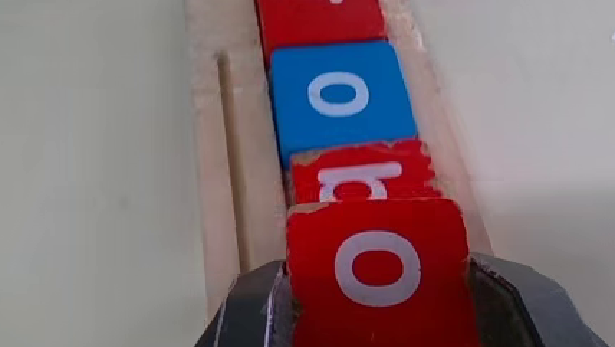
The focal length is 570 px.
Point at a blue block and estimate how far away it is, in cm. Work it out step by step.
Pixel: (338, 92)
Edges: (274, 110), (403, 80)
Apparent size = √((403 - 274)² + (110 - 80)²) = 132 px
Physical size ≈ 3.2 cm
Distance = focal length · physical size / apparent size = 570 · 3.2 / 132 = 13.8 cm
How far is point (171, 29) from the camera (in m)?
0.15
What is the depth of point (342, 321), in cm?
9.2
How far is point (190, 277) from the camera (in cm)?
12.1
